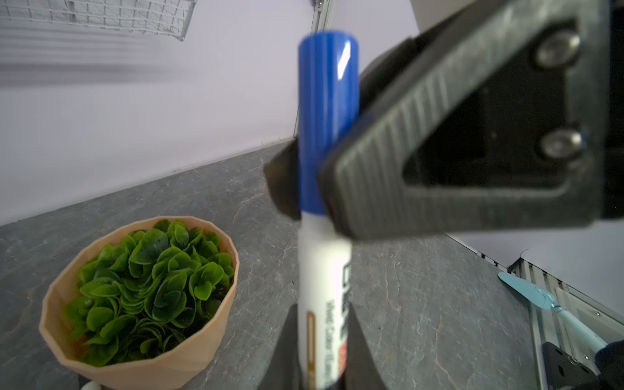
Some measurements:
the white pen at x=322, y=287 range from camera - 5.1 cm
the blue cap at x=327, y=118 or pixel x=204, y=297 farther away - pixel x=204, y=297
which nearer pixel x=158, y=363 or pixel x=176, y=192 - pixel x=158, y=363
